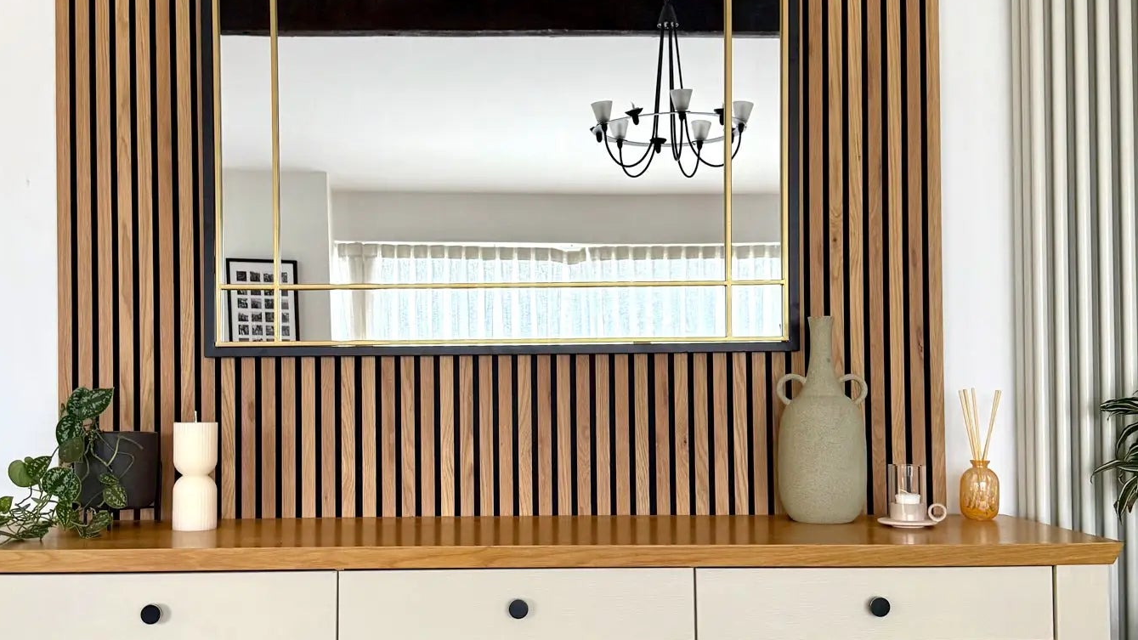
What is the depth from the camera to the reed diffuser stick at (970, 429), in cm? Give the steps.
Edge pixels: (966, 388), (977, 461)
Real span across the view: about 15.2 cm
Span in the image = sqrt((977 - 966)^2 + (461 - 388)^2) = 74 px
Focal length: about 1090 px
Distance = focal length * real span / span in the image = 1090 * 15.2 / 74 = 223.9 cm
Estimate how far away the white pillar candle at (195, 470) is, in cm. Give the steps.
Edge pixels: (195, 421), (194, 531)
Real span across the view: about 21.4 cm
Span in the image = sqrt((195 - 194)^2 + (531 - 421)^2) = 110 px
Distance = focal length * real span / span in the image = 1090 * 21.4 / 110 = 212.1 cm
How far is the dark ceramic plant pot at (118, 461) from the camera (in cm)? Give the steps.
Edge pixels: (75, 469), (160, 469)
Real span across the view: about 16.8 cm
Span in the image = 160 - 75 = 85 px
Distance = focal length * real span / span in the image = 1090 * 16.8 / 85 = 215.4 cm
